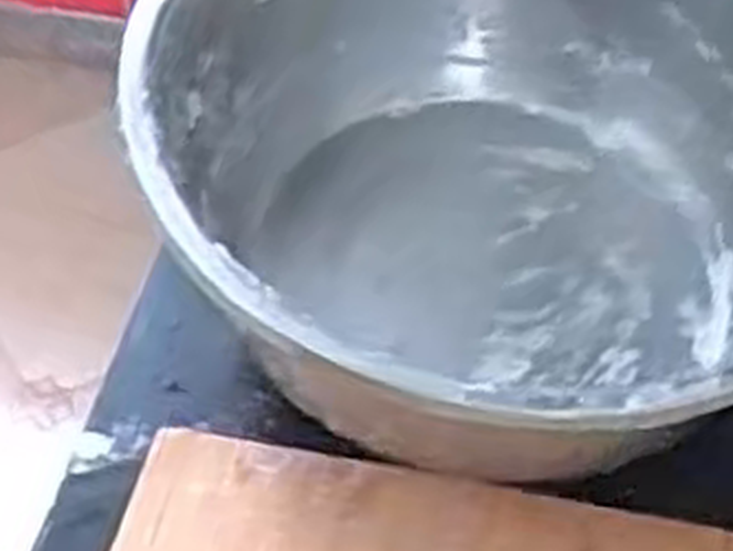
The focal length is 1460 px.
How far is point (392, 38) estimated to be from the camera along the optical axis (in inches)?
31.42

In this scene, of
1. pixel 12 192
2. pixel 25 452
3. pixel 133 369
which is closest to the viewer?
pixel 133 369

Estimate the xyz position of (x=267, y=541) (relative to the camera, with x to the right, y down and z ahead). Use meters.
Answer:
(-0.043, 0.115, 0.629)

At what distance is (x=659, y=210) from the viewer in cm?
78.0

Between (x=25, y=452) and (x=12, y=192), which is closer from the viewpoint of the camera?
(x=25, y=452)

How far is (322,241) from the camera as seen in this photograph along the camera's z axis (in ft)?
2.452

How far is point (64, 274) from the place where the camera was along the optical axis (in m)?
1.859

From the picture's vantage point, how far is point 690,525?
25.07 inches

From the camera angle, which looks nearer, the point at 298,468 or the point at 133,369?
the point at 298,468

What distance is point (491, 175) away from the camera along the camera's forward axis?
78.7cm

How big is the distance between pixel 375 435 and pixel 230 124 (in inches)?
7.50

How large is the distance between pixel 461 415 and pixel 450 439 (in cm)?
4.1

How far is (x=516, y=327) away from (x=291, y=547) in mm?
168

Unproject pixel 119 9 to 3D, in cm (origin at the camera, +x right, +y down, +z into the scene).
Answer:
(-34.6, -37.2, 206.3)

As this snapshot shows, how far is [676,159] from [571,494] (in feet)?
0.750

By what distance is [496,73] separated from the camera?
818mm

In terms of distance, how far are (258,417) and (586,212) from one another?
0.216m

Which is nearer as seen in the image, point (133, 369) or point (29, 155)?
point (133, 369)

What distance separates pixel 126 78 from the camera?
0.632m

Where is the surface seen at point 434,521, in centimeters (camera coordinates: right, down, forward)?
(3.0, 10.7, 63.4)

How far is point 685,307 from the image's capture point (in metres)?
0.731

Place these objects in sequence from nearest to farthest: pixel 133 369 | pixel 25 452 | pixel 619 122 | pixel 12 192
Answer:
1. pixel 133 369
2. pixel 619 122
3. pixel 25 452
4. pixel 12 192

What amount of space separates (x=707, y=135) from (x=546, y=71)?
0.319 ft
